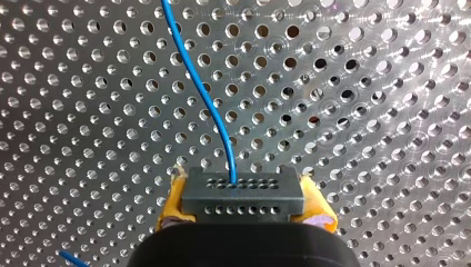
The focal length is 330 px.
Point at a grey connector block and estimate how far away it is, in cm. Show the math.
Location: (263, 198)
Edge pixels: (182, 194), (302, 194)
Size in the image = 302 - 182 = 120 px
Actual size ≈ 4.0 cm
Depth = focal length · actual size / size in the image = 330 · 4.0 / 120 = 11.0 cm
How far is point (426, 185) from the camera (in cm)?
24.5
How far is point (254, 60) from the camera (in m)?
0.23
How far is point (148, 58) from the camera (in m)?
0.25
